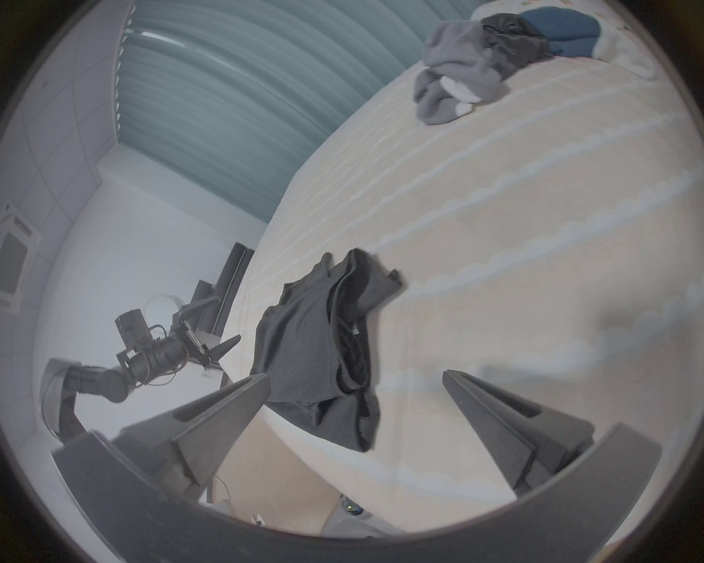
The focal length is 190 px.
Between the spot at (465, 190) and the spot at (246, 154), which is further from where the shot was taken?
the spot at (246, 154)
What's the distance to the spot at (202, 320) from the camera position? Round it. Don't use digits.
one hundred eighty-four centimetres
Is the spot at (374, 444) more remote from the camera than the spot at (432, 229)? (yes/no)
no
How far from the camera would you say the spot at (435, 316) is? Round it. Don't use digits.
fifteen centimetres
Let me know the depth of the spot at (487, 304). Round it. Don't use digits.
twelve centimetres
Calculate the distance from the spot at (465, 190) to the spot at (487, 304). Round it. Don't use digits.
twelve centimetres
